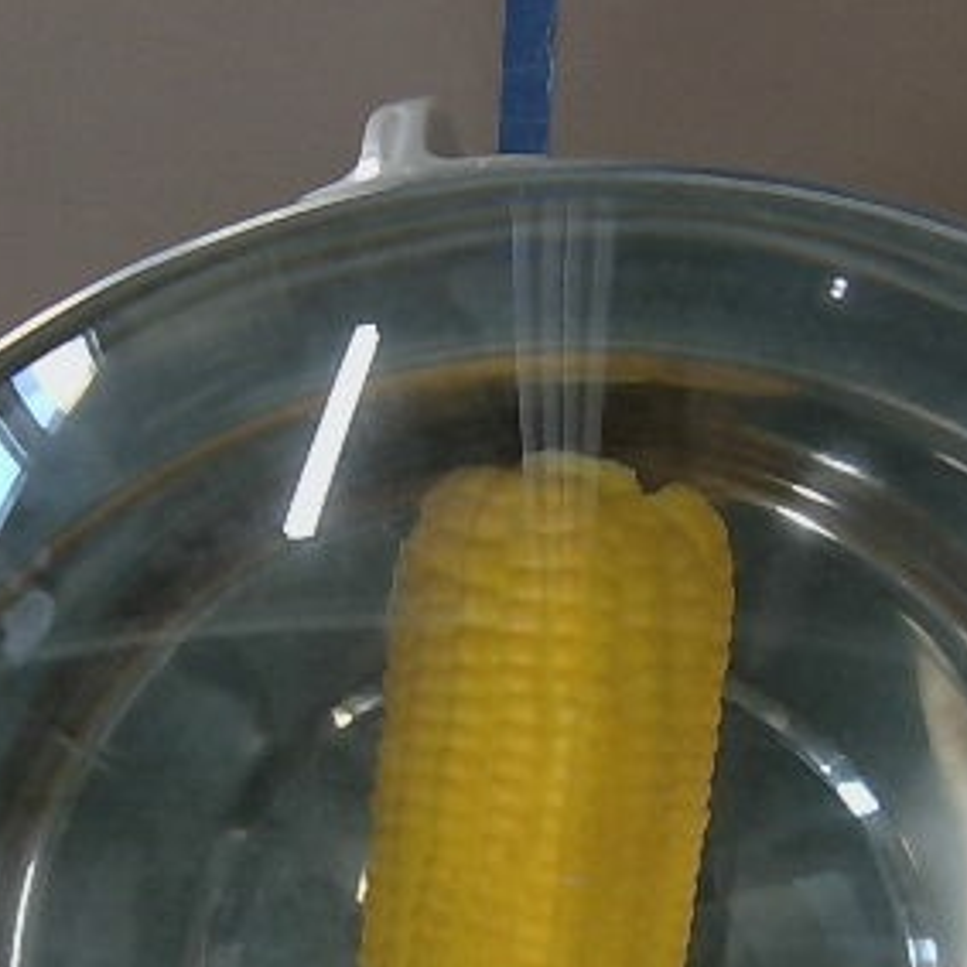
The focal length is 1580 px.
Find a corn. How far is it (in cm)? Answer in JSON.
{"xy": [565, 603], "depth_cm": 21.9}
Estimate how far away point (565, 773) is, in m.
0.220
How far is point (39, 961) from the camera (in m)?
0.246
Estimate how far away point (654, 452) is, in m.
0.221
